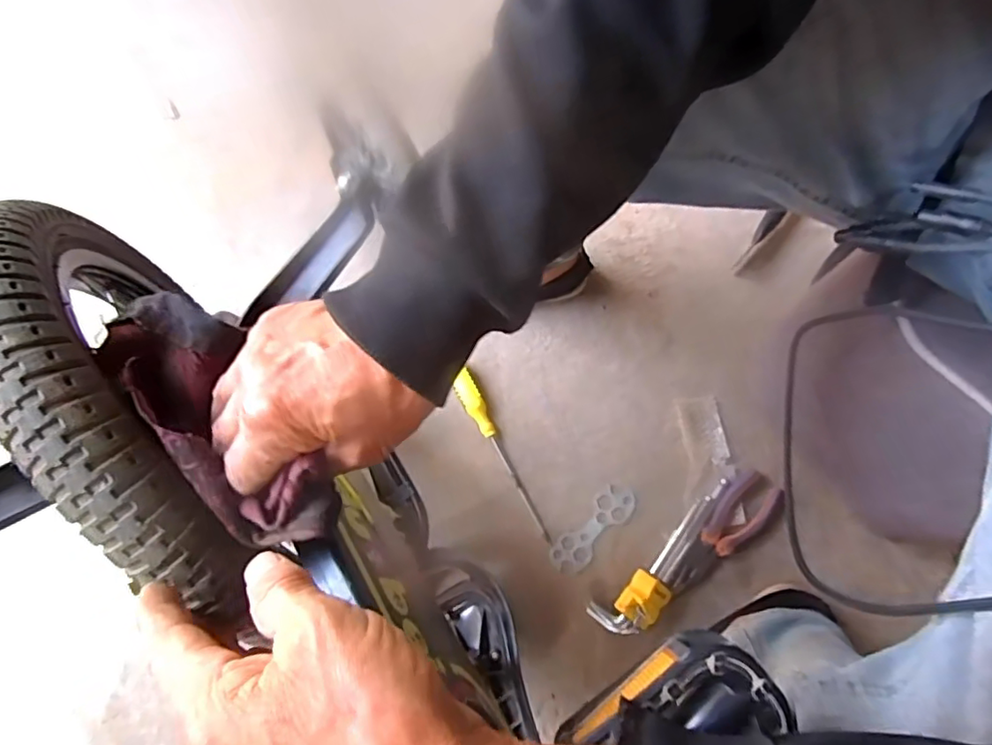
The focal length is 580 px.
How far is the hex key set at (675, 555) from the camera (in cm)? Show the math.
Edge pixels: (589, 614), (731, 481)
Physical size parallel to the image plane ≈ 22.5 cm
Size in pixels = √((731 - 589)² + (614 - 481)²) = 195 px
Distance = focal length · physical size / size in pixels = 580 · 22.5 / 195 = 66.9 cm
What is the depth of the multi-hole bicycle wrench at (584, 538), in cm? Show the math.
Edge pixels: (631, 490), (557, 567)
Physical size parallel to the image plane ≈ 12.9 cm
Size in pixels = √((631 - 557)² + (567 - 490)²) = 107 px
Distance = focal length · physical size / size in pixels = 580 · 12.9 / 107 = 69.9 cm
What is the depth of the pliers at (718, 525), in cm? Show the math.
Edge pixels: (665, 586), (781, 490)
Physical size parallel to the image plane ≈ 17.7 cm
Size in pixels = √((781 - 665)² + (586 - 490)²) = 151 px
Distance = focal length · physical size / size in pixels = 580 · 17.7 / 151 = 68.0 cm
